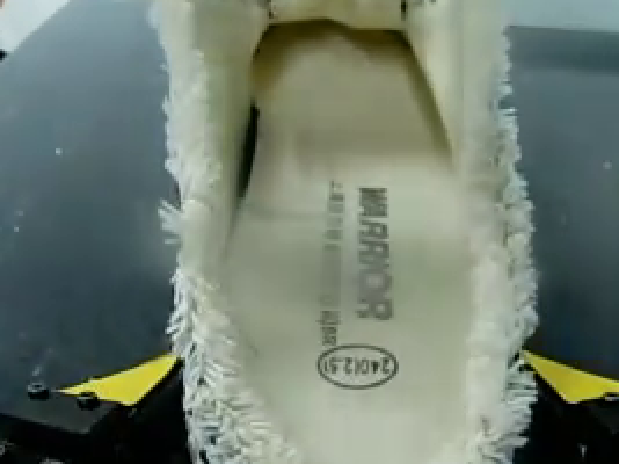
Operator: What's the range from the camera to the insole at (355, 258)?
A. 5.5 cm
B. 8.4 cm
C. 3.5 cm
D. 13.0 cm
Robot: D. 13.0 cm
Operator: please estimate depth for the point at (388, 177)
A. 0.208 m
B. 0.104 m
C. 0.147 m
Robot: C. 0.147 m
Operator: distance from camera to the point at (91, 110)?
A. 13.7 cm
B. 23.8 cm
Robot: B. 23.8 cm
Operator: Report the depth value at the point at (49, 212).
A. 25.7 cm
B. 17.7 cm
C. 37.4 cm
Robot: B. 17.7 cm
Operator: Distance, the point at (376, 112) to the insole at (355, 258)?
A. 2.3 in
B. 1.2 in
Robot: A. 2.3 in
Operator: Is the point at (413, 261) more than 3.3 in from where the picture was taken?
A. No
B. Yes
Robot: B. Yes
